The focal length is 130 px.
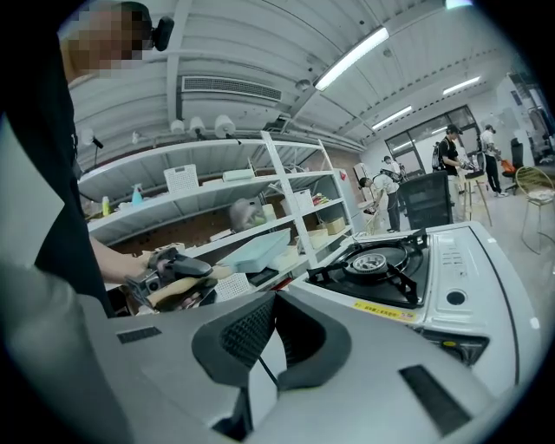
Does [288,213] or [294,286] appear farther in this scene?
[288,213]

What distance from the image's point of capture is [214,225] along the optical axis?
4.735ft

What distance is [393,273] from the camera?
6.20 inches

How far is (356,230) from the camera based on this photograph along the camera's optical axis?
6.234 feet

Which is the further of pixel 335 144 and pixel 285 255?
pixel 335 144

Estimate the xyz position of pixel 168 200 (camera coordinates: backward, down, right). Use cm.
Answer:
(-72.3, -15.4, -73.6)

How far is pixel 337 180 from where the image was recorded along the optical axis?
1.766 meters

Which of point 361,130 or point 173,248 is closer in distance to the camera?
point 173,248

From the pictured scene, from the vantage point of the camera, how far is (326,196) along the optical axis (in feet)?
6.596

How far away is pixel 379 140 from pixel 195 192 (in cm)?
539.6

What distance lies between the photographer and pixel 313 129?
2.198m

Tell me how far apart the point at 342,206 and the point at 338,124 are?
2.544m

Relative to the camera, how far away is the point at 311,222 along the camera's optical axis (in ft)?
7.381

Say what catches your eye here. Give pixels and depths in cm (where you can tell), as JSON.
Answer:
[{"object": "stove", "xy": [390, 269], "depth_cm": 16.7}, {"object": "pan", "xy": [255, 250]}]

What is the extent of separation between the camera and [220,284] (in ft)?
2.786

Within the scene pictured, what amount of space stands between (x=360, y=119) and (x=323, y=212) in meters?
2.759

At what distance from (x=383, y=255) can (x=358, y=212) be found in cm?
216.7

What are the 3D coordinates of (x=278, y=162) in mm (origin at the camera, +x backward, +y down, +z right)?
(-1255, -619, 5)
